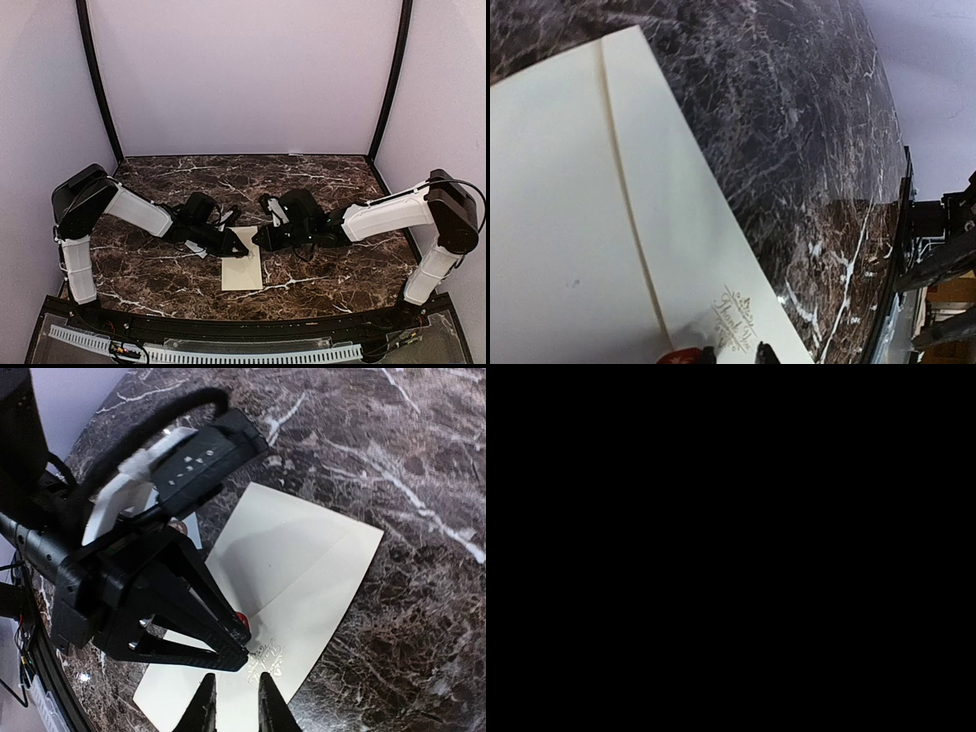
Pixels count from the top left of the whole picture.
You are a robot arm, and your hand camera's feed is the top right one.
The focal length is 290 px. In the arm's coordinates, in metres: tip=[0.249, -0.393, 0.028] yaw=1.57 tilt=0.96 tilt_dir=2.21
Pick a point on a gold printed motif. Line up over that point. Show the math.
Gold printed motif: at (735, 318)
Spot straight below the gripper: (714, 348)
Error right in the image ≈ 0.011 m
Error up in the image ≈ 0.010 m
Image right, in the arm's axes = (cos(yaw), sin(yaw)) = (cos(1.57), sin(1.57)) = (0.001, 1.000)
Image up, in the arm's axes = (-sin(yaw), cos(yaw)) = (-1.000, 0.001)
Move = error right × image right + error up × image up = 0.011 × (0.001, 1.000) + 0.010 × (-1.000, 0.001) = (-0.010, 0.011) m
Target = tip + move = (0.249, -0.393) + (-0.010, 0.011) = (0.239, -0.382) m
Length of the move = √((-0.010)² + 0.011²) = 0.015 m
Lined up before the move (within 0.02 m)? 0.015 < 0.02, so yes
